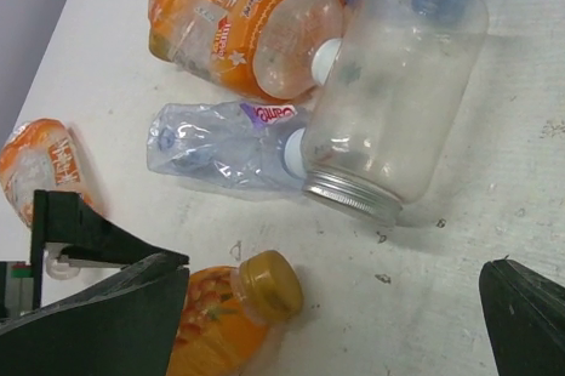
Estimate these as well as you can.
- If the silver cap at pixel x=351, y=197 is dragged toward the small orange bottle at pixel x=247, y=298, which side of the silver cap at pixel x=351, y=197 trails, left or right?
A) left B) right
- B) right
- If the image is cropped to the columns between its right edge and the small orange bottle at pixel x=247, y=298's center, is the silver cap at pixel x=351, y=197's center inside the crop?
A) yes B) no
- A) yes
